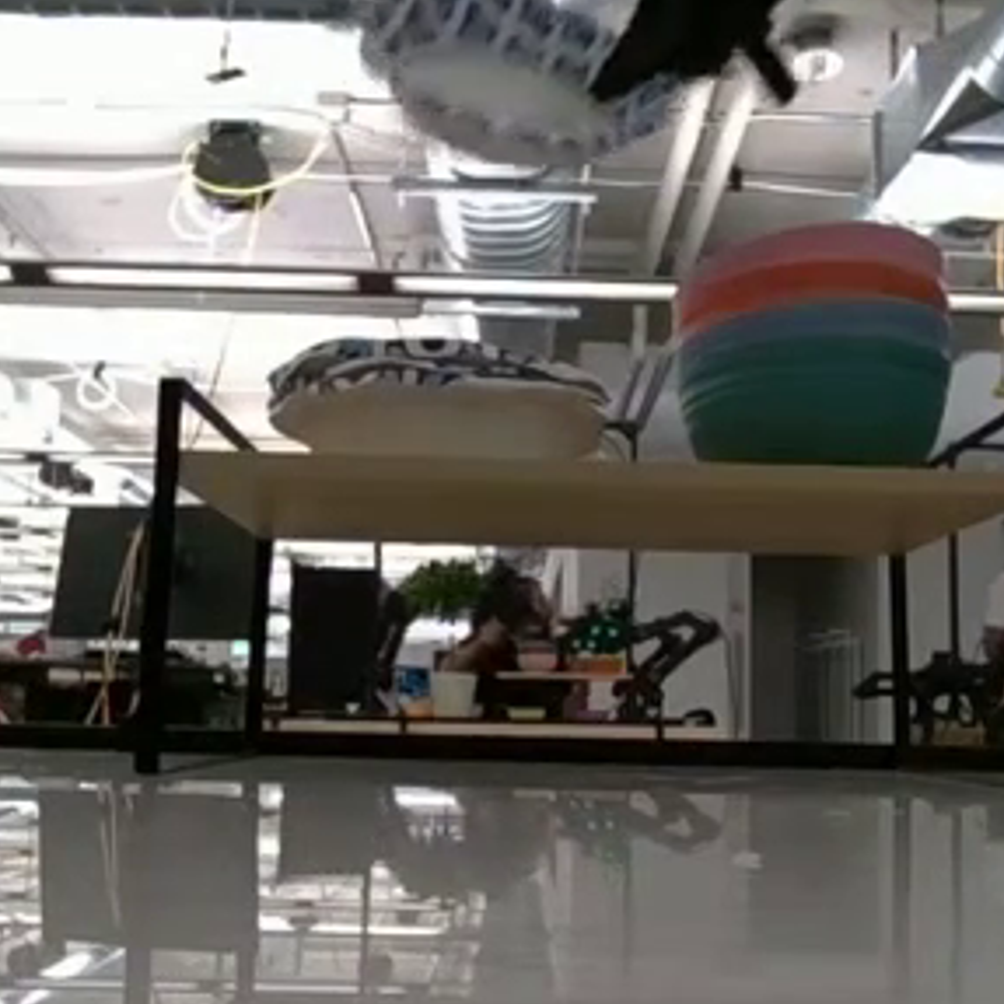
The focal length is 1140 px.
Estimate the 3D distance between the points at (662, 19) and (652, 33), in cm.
1.1
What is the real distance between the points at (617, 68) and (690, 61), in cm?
4.2
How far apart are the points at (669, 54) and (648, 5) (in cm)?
3.1
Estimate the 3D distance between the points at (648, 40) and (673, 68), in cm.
2.5
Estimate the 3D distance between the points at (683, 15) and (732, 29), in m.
0.062
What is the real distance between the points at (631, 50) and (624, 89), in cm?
2.5
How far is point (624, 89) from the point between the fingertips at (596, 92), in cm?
1.8
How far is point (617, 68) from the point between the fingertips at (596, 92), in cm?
2.3
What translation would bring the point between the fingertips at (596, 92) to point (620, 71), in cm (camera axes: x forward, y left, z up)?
-2.2, -1.3, 0.3
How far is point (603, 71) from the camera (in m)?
0.671
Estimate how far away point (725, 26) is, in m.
0.662
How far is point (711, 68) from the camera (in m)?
0.662
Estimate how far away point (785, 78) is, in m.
0.687
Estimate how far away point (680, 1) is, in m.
0.619
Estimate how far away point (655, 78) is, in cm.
66.7
